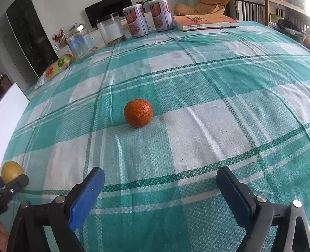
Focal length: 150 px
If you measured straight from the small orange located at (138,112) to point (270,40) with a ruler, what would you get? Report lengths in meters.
roughly 0.419 meters
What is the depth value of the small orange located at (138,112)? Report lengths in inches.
roughly 5.9 inches
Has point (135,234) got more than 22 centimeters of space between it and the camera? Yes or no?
no
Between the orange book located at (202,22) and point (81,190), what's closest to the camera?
point (81,190)
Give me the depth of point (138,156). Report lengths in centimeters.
roughly 13.8 centimeters
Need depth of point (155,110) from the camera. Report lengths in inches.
roughly 7.0 inches
